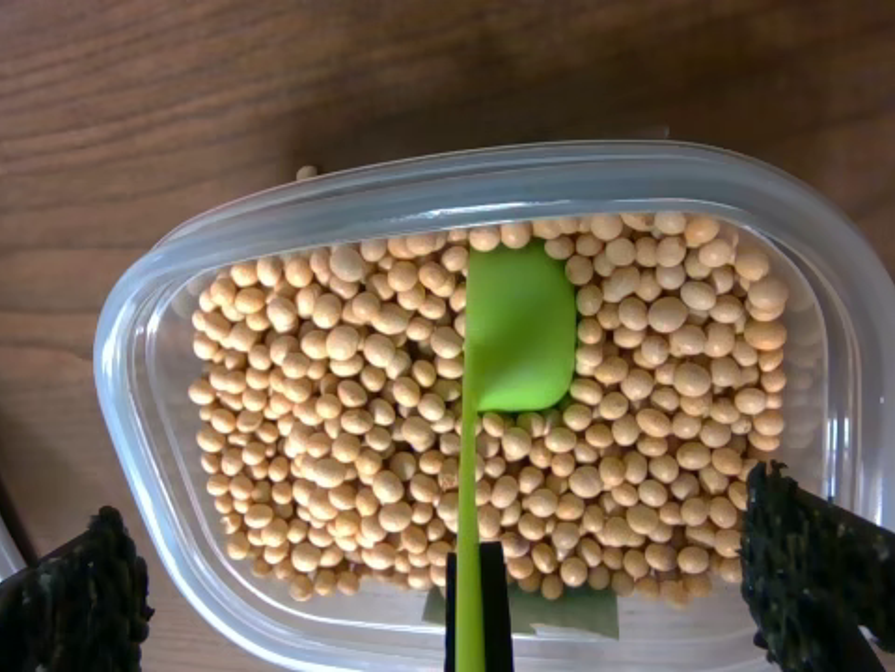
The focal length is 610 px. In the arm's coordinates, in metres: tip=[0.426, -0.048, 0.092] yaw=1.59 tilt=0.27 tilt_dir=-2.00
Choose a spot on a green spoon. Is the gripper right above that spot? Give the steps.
Green spoon: pixel (519, 370)
Going straight down, the gripper lands at: (473, 417)
Gap right in the image ≈ 0.009 m
Gap up in the image ≈ 0.014 m
Image right, in the arm's axes = (cos(yaw), sin(yaw)) = (cos(1.59), sin(1.59)) = (-0.019, 1.000)
Image up, in the arm's axes = (-sin(yaw), cos(yaw)) = (-1.000, -0.019)
Move = gap right * image right + gap up * image up = 0.009 * (-0.019, 1.000) + 0.014 * (-1.000, -0.019) = (-0.014, 0.009) m
Target = tip + move = (0.426, -0.048) + (-0.014, 0.009) = (0.412, -0.039) m
Distance to move = sqrt((-0.014)^2 + 0.009^2) = 0.017 m
Lined up (within 0.02 m)? 0.017 < 0.02, so yes
